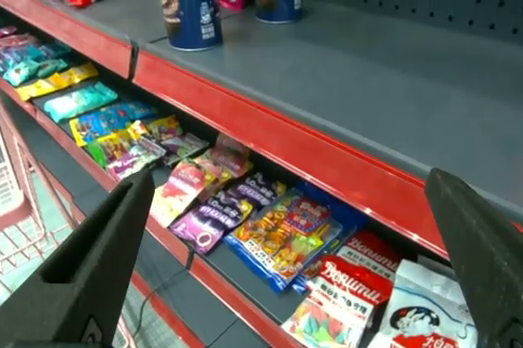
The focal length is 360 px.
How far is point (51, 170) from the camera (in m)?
1.49
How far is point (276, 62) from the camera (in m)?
0.38
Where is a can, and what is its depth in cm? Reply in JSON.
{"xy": [181, 16], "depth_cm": 36.9}
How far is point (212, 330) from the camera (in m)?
1.01
